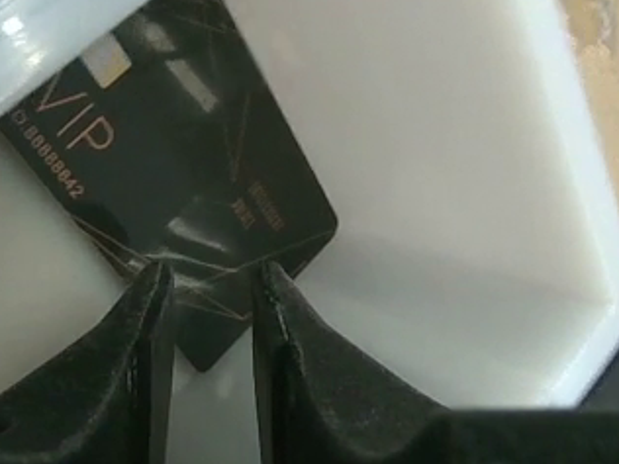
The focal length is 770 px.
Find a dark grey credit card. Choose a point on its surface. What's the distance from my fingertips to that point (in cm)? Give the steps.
Where the fingertips would meet: pixel (212, 278), depth ≈ 15.0 cm
Dark grey credit card: pixel (159, 138), depth ≈ 17.1 cm
Forward = object depth - fingertip depth = 17.1 - 15.0 = 2.1 cm
Right of the fingertips ≈ -1.2 cm
Down from the fingertips ≈ -2.9 cm
Total distance = √(forward² + right² + down²) = √(2.1² + (-1.2)² + (-2.9)²) = 3.8 cm
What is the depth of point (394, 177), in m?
0.174
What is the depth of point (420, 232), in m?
0.178
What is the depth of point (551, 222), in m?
0.144
